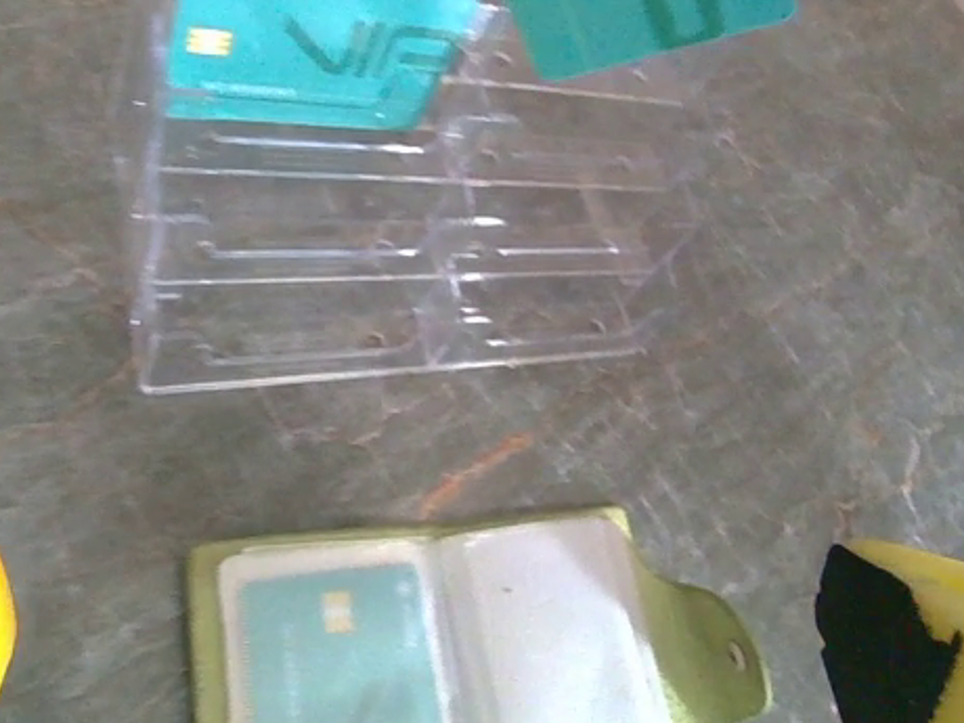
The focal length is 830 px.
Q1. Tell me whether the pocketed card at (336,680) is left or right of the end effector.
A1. Left

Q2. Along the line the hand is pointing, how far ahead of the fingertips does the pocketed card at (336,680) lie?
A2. 3.4 inches

